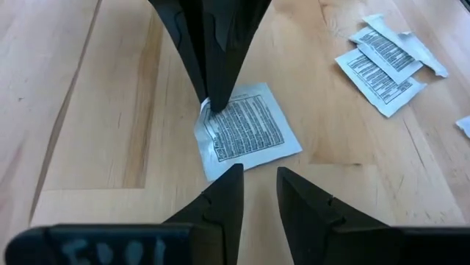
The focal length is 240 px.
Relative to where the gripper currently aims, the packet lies 6 mm left and 11 mm up.
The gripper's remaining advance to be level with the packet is 32 mm.
